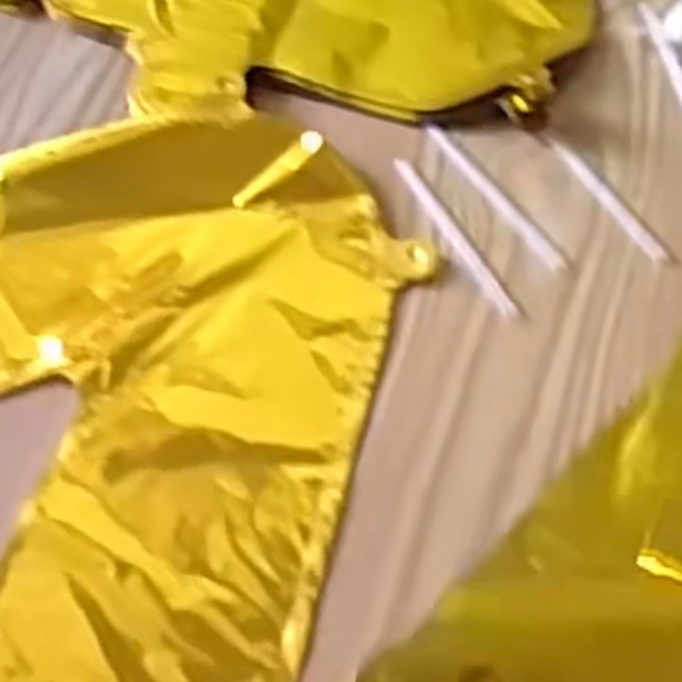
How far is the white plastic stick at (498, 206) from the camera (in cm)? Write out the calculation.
Endpoints: (430, 125), (564, 272)
Real span ≈ 7.3 cm
Span in pixels = √((564 − 430)² + (272 − 125)²) = 199 px
Focal length ≈ 1250 px
Distance = focal length × real span ÷ span in pixels = 1250 × 7.3 ÷ 199 = 45.9 cm
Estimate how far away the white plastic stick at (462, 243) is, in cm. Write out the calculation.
Endpoints: (394, 160), (514, 319)
Real span ≈ 7.1 cm
Span in pixels = √((514 − 394)² + (319 − 160)²) = 199 px
Distance = focal length × real span ÷ span in pixels = 1250 × 7.1 ÷ 199 = 44.6 cm
